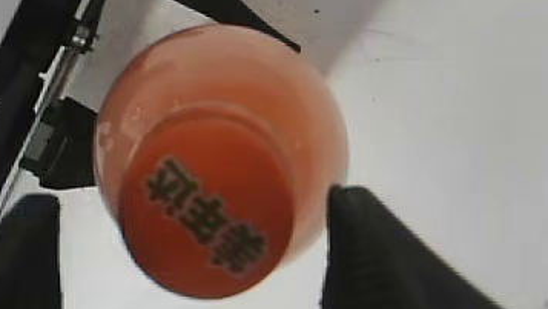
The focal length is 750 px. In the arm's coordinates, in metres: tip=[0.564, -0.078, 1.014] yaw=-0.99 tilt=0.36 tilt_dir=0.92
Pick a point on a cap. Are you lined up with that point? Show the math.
Cap: pixel (207, 208)
Going straight down, the gripper lands at: (196, 244)
Offset right in the picture ≈ 0.002 m
Offset up in the picture ≈ 0.006 m
Picture right, in the arm's axes = (cos(yaw), sin(yaw)) = (cos(-0.99), sin(-0.99)) = (0.549, -0.836)
Picture up, in the arm's axes = (-sin(yaw), cos(yaw)) = (0.836, 0.549)
Move = offset right · picture right + offset up · picture up = 0.002 · (0.549, -0.836) + 0.006 · (0.836, 0.549) = (0.006, 0.002) m
Target = tip + move = (0.564, -0.078) + (0.006, 0.002) = (0.570, -0.076) m
Distance to move = √(0.006² + 0.002²) = 0.006 m
Lined up (within 0.02 m)? 0.006 < 0.02, so yes
